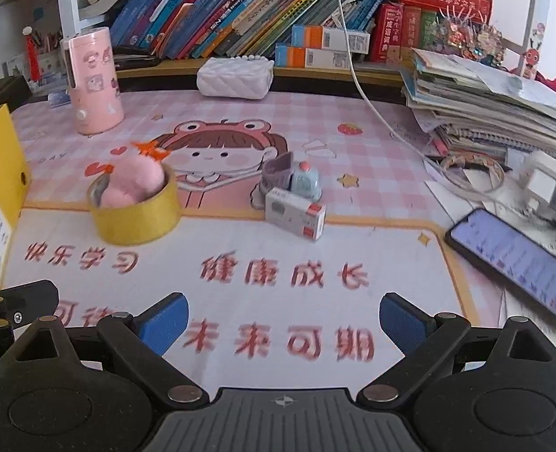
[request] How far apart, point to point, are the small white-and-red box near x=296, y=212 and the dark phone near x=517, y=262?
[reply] around 0.211m
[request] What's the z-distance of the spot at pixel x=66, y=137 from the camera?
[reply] around 0.443m
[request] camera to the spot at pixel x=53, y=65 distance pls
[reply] around 0.692m
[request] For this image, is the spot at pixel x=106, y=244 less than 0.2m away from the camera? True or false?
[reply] false
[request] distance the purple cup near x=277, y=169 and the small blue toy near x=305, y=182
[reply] around 0.036m
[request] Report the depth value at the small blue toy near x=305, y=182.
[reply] around 0.303m
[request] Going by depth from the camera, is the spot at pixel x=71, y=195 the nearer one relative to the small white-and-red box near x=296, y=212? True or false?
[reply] false
